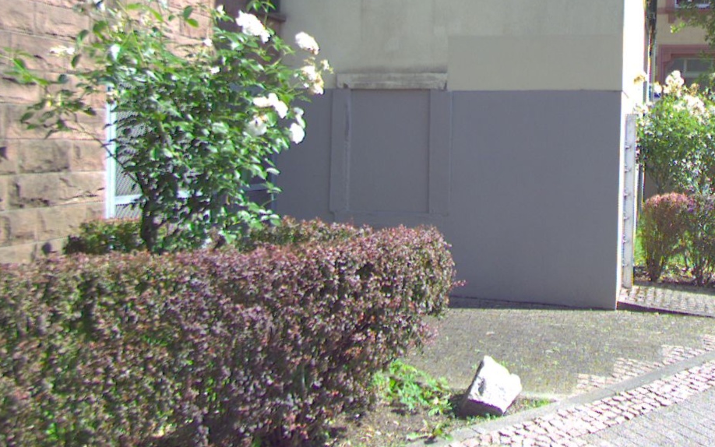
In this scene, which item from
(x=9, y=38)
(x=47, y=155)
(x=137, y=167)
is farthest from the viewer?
(x=47, y=155)

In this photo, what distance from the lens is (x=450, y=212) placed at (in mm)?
6480

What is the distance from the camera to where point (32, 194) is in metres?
4.44

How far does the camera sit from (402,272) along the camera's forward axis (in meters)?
6.69

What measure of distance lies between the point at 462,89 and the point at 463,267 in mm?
1438

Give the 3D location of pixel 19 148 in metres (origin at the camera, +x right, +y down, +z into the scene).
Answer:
(-1.75, -0.40, 4.39)

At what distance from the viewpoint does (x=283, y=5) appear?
690 centimetres

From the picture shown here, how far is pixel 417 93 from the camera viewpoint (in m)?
6.52

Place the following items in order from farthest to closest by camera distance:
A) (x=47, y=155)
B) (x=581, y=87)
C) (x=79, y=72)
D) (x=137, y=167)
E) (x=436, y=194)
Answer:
1. (x=436, y=194)
2. (x=581, y=87)
3. (x=47, y=155)
4. (x=79, y=72)
5. (x=137, y=167)

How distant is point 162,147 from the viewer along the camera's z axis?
3.39 metres

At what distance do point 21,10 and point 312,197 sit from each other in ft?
10.2

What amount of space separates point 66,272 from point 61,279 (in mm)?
77

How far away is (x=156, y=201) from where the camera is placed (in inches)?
141

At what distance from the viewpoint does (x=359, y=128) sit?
6737 millimetres

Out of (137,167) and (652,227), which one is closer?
(137,167)

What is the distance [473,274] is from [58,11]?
3596 millimetres

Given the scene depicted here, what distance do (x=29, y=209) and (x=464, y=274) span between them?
3.34 m

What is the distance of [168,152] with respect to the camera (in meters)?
3.40

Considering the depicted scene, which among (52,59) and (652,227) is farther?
(652,227)

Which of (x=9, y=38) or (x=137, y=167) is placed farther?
(x=9, y=38)

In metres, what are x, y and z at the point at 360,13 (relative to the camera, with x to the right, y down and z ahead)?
(0.04, -1.75, 6.66)

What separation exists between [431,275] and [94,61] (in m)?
3.19

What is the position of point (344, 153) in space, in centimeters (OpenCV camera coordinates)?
(-9, -60, 680)
